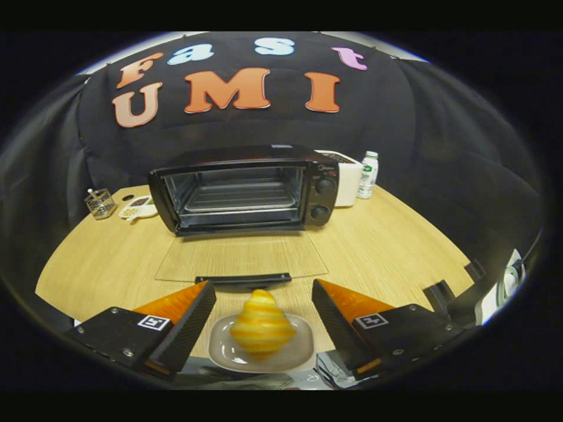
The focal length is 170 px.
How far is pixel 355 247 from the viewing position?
1.149ft

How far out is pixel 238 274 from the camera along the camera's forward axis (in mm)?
268

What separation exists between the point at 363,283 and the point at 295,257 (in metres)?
0.17

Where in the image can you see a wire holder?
(100, 203)

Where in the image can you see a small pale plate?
(301, 351)

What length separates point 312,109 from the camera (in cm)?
65.4

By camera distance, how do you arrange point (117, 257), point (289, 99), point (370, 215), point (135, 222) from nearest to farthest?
point (117, 257)
point (135, 222)
point (370, 215)
point (289, 99)

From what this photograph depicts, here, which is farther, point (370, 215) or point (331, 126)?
point (331, 126)

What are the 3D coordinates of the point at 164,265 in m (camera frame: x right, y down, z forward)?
(-0.225, 0.108, 0.247)

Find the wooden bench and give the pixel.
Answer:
[388, 252]

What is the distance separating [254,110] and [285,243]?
64.8 centimetres

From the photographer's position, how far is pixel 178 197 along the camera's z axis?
320 millimetres

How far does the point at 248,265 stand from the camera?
0.29 m

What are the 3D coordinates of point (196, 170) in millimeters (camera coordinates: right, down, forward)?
(-152, -79, 267)

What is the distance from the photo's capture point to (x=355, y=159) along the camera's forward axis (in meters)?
0.80

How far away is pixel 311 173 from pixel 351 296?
23.2 cm

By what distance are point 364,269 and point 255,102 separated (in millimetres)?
780

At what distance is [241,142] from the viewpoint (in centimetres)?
74.8

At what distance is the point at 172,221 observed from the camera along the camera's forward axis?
30.5 cm

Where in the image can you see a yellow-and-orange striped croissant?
(262, 326)

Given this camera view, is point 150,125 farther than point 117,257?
Yes

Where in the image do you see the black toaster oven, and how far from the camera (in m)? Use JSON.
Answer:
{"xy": [243, 189], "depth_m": 0.453}

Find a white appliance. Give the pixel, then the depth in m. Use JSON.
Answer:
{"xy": [348, 179], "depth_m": 0.410}
